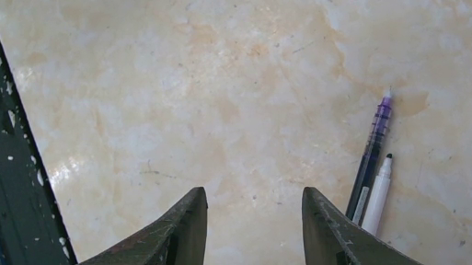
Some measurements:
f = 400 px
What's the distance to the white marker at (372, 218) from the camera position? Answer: 243 millimeters
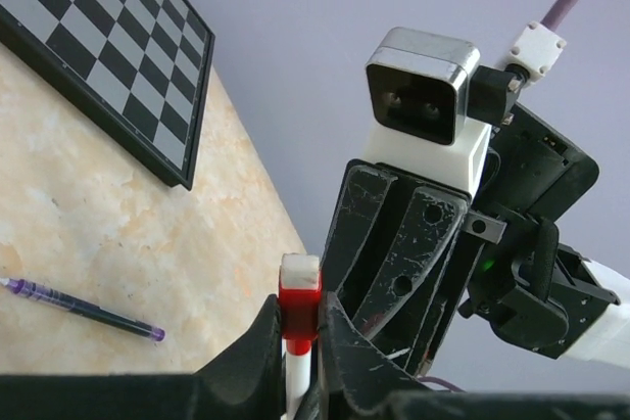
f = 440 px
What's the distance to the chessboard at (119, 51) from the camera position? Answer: 396 millimeters
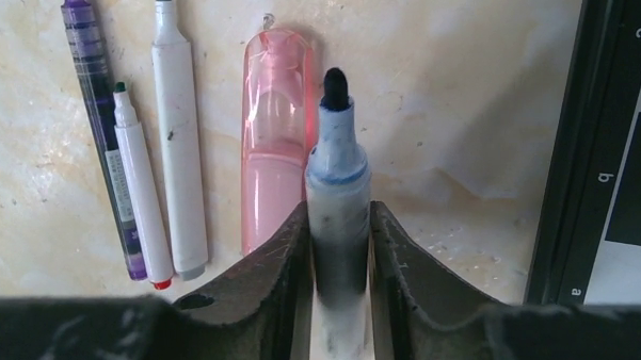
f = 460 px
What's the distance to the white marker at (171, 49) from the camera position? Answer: 146 millimeters
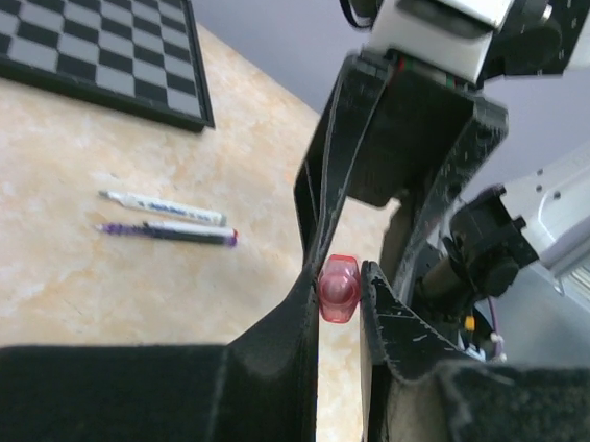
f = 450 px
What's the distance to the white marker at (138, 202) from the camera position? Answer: 392 millimeters
